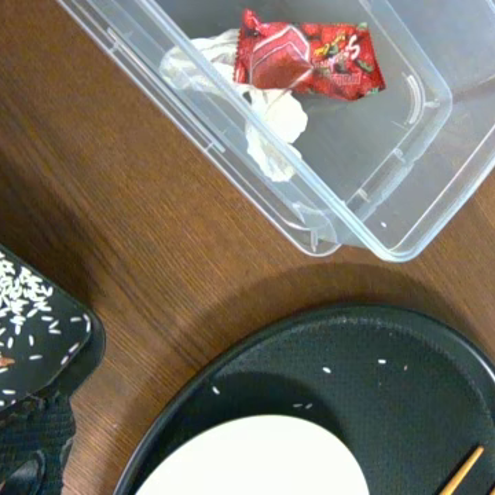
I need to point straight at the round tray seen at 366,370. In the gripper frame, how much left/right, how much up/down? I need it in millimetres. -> Right: 59 millimeters / down: 173 millimeters
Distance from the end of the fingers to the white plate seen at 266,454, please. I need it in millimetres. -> 255 millimeters
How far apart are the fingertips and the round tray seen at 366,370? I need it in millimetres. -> 276 millimeters
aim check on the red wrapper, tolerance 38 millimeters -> No
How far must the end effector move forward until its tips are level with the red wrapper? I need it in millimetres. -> 265 millimeters
